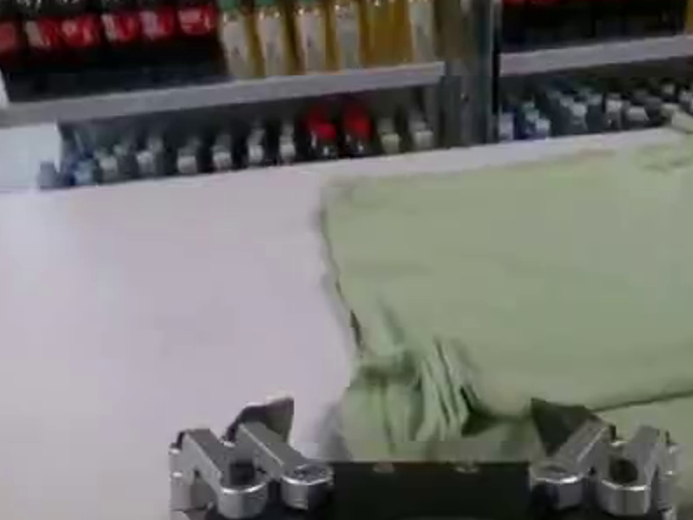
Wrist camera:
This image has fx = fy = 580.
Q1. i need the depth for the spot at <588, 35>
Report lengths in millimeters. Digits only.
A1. 1185

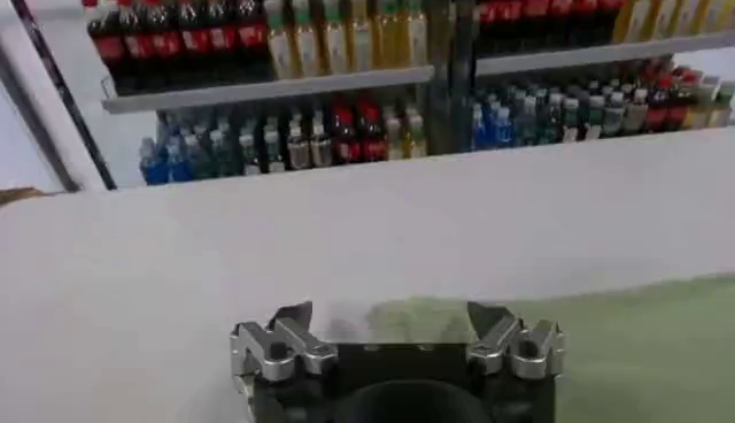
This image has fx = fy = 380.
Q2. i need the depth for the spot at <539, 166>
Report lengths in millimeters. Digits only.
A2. 378

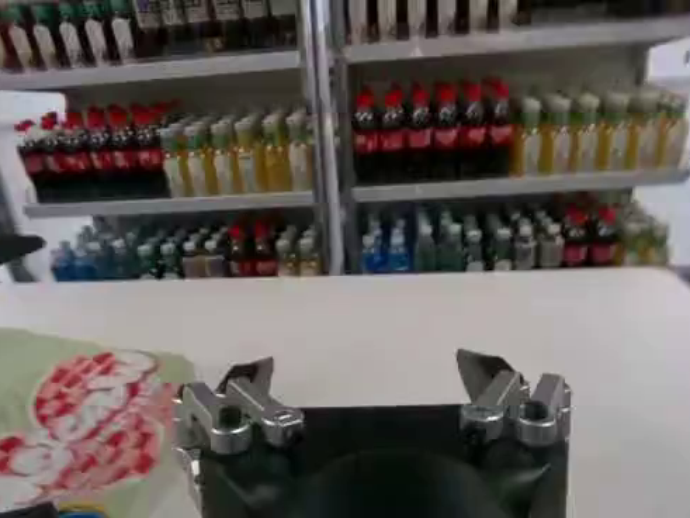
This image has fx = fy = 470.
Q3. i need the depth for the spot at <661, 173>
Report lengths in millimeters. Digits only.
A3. 1185

